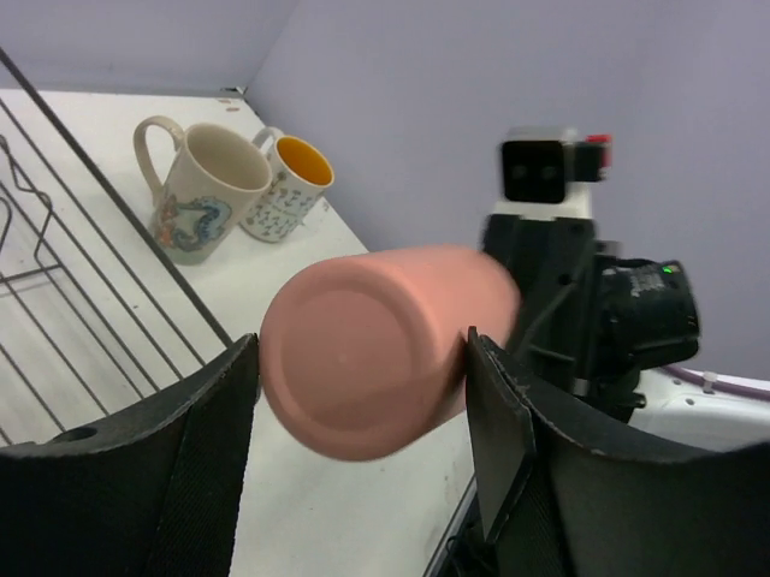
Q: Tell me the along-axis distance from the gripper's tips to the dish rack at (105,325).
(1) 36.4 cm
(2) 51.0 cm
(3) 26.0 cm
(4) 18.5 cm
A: 4
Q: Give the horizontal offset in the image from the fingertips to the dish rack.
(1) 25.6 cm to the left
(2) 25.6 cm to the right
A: 1
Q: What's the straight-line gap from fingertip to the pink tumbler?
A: 2.1 cm
